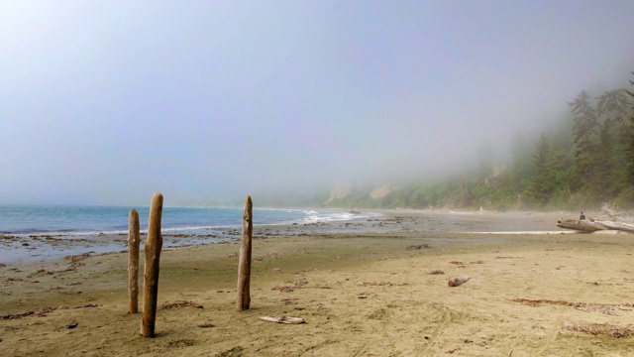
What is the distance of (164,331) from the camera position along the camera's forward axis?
8.02 m

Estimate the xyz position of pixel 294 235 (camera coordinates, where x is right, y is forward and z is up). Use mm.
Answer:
(-2371, 36906, -6060)

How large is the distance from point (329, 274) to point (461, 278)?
5.54 meters

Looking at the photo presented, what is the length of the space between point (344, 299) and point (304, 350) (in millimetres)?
3996

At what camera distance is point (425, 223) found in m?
56.7

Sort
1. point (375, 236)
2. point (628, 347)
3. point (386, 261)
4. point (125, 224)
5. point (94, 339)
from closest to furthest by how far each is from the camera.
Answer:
point (628, 347), point (94, 339), point (386, 261), point (375, 236), point (125, 224)

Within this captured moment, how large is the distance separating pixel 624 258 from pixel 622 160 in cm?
7916

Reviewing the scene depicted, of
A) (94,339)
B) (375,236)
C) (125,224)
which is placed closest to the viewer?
(94,339)

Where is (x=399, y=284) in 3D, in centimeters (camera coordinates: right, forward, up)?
(305, 1281, -390)

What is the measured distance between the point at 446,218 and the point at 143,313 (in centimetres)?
7182

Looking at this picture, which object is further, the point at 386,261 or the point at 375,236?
the point at 375,236

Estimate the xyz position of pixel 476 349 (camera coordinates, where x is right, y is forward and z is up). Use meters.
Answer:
(3.02, 6.54, -3.22)

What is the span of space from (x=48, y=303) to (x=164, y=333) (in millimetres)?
5625

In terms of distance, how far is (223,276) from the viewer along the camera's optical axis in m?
15.7

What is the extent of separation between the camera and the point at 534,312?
344 inches

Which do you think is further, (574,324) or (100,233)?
(100,233)

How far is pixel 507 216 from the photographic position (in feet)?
252

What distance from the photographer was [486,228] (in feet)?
142

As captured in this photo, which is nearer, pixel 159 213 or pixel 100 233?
pixel 159 213

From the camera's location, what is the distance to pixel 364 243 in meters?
28.3

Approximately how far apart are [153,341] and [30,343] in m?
2.57

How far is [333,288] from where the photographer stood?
12.4 m

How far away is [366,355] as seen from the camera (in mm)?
6504
